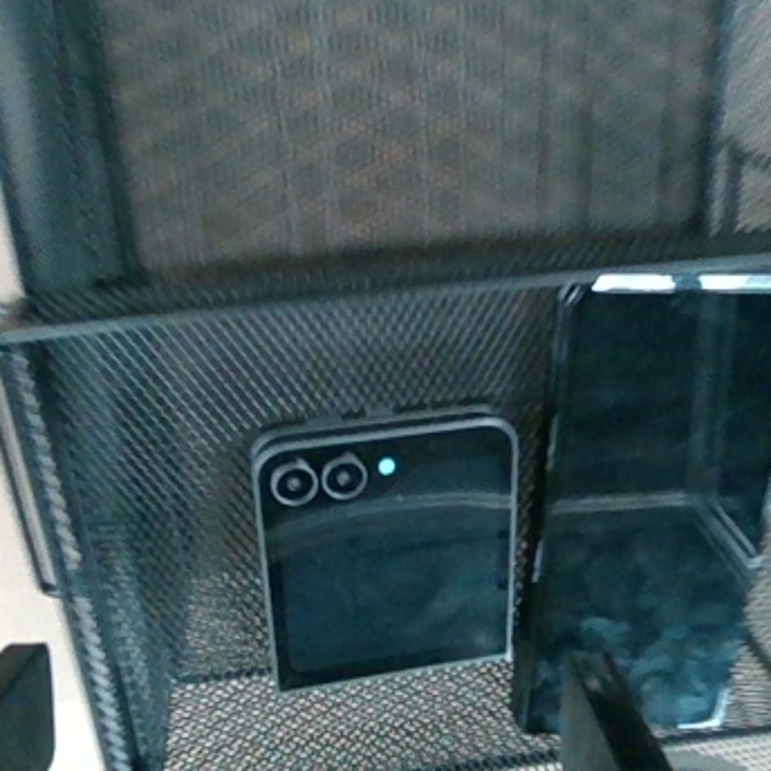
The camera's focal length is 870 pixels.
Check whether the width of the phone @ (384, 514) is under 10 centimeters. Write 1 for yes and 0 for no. 1
